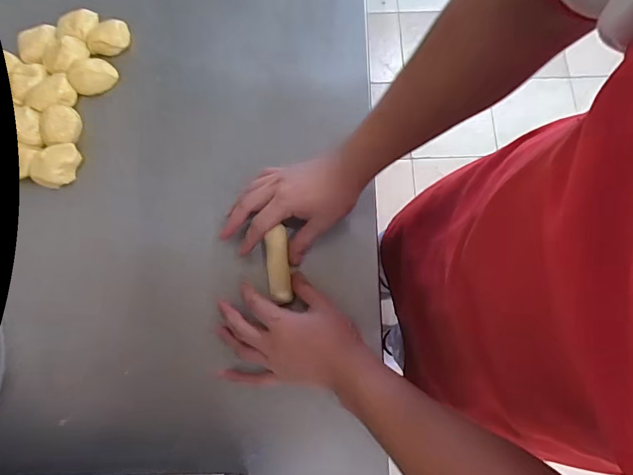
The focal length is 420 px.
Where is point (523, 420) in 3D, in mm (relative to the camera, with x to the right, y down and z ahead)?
(180, 160, 363)

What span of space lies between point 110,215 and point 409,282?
1.334 feet

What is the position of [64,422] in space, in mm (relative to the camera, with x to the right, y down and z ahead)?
(-284, 208, 470)

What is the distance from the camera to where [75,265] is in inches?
20.29

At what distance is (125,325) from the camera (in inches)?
19.97

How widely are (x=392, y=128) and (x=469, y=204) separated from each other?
0.128 metres

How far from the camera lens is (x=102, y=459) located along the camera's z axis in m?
0.462

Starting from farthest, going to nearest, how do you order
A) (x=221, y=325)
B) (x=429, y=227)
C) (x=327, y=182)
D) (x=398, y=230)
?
(x=398, y=230) → (x=429, y=227) → (x=221, y=325) → (x=327, y=182)

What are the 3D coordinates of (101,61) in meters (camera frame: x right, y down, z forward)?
(-0.285, -0.234, 0.553)

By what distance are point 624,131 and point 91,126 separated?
0.584m

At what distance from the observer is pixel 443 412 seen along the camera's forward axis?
349 mm

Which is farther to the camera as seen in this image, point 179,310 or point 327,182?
point 179,310

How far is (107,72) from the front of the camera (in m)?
0.554

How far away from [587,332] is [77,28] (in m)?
0.678

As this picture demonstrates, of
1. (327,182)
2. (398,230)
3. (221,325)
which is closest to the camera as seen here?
(327,182)

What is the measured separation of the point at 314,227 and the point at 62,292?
0.318 m

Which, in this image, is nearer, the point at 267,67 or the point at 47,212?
the point at 47,212

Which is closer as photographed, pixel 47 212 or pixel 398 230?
pixel 47 212

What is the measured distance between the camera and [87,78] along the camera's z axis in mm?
551

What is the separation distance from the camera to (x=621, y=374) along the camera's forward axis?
197 mm

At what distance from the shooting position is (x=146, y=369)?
1.617ft

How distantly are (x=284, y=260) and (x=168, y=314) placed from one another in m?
0.161

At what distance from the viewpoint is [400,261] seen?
2.095 ft
